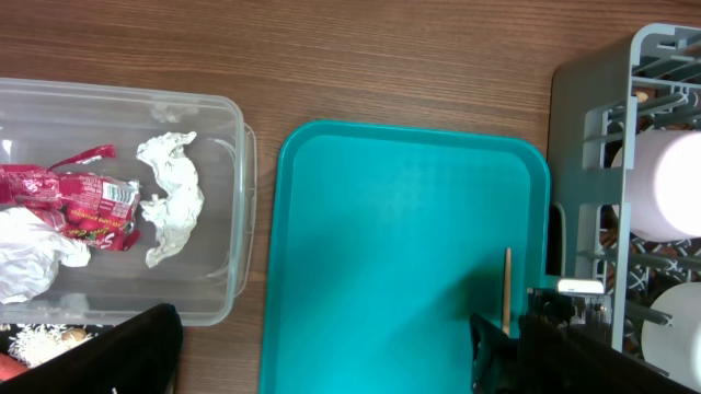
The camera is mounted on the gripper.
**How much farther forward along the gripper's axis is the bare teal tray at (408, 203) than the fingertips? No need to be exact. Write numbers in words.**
twenty-nine centimetres

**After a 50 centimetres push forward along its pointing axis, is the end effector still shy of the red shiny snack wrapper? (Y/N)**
N

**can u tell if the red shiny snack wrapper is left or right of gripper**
left

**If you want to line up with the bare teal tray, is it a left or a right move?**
right

